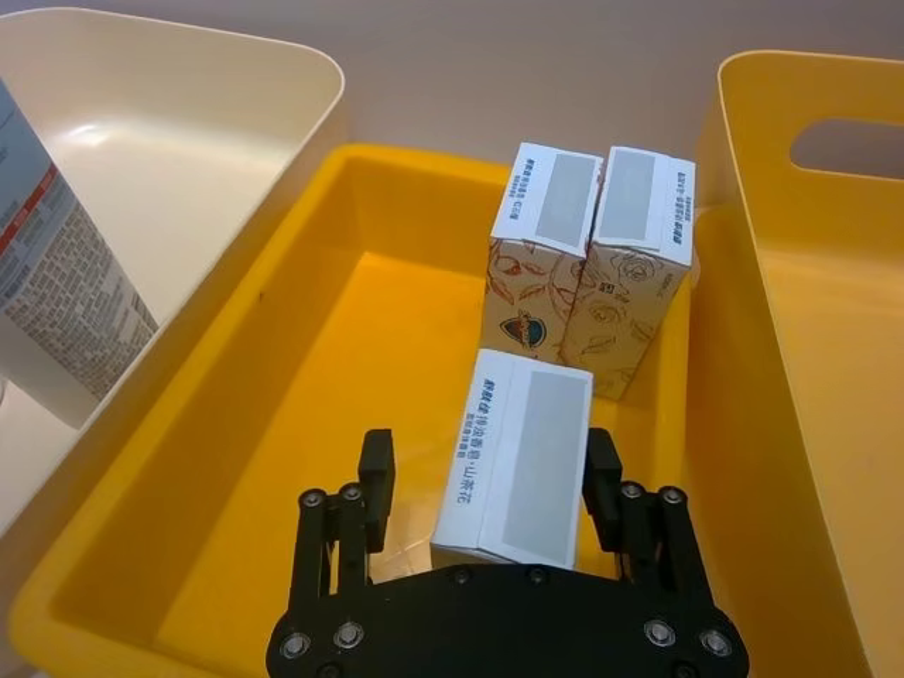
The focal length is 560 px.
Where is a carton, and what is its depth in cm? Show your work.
Position in the image: (544, 219)
Endpoints: (491, 242), (583, 261)
Span in pixels = √((583 - 491)² + (261 - 242)²) = 94 px
Real span ≈ 3.4 cm
Depth = focal length · real span / span in pixels = 560 · 3.4 / 94 = 20.3 cm
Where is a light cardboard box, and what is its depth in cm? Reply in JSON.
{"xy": [513, 490], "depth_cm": 14.2}
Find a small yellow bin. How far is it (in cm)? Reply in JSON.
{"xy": [346, 332], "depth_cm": 29.7}
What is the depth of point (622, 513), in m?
0.143
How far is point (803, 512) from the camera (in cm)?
13.3
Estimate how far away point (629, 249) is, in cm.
19.7
